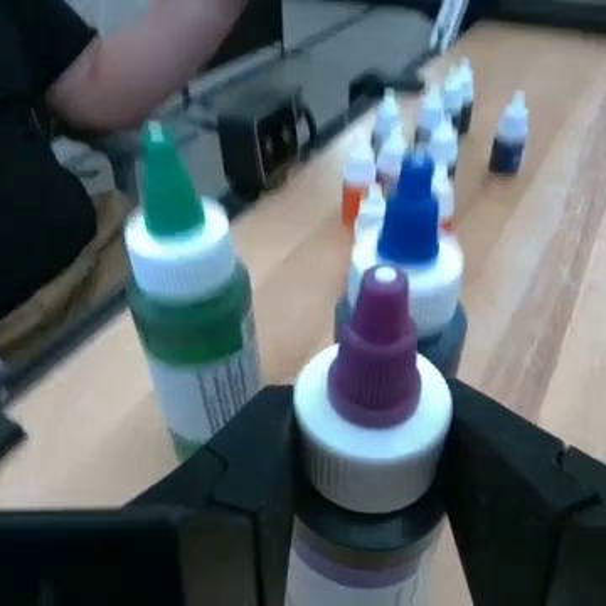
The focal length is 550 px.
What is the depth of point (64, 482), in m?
0.194
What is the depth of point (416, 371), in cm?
8.5
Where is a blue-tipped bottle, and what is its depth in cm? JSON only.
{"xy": [409, 253], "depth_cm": 12.6}
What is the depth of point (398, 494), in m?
0.086
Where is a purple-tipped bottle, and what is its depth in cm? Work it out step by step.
Position in the image: (371, 404)
Edge pixels: (339, 346), (416, 346)
Apparent span = 416 - 339 = 77 px
True span ~ 1.1 cm
Depth = focal length * true span / apparent span = 550 * 1.1 / 77 = 7.9 cm
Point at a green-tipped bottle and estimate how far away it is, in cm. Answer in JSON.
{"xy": [186, 288], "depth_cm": 14.1}
